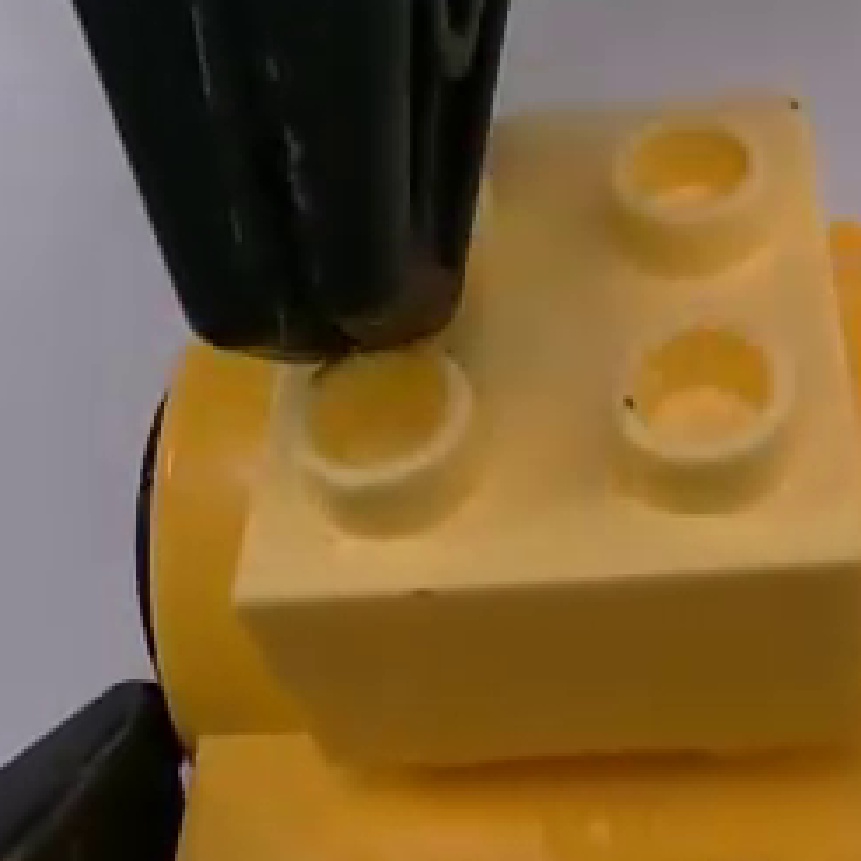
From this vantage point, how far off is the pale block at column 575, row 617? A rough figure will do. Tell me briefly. In this image, the depth of the pale block at column 575, row 617 is roughly 0.07m.
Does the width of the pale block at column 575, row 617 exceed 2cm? Yes
